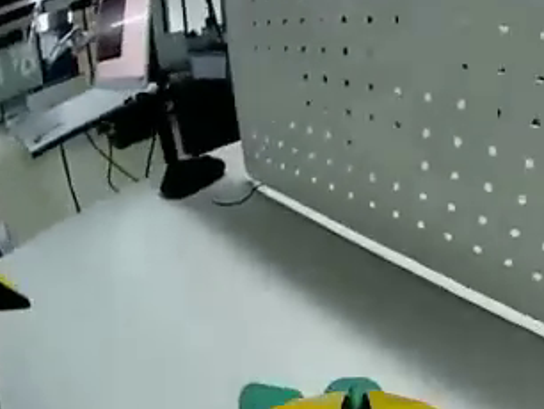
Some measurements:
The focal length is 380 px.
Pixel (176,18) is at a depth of 5423 mm.
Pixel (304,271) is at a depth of 334 mm.
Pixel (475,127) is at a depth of 209 mm.
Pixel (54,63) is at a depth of 3880 mm.
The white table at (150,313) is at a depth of 316 mm.
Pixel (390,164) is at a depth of 285 mm.
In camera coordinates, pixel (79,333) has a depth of 304 mm.
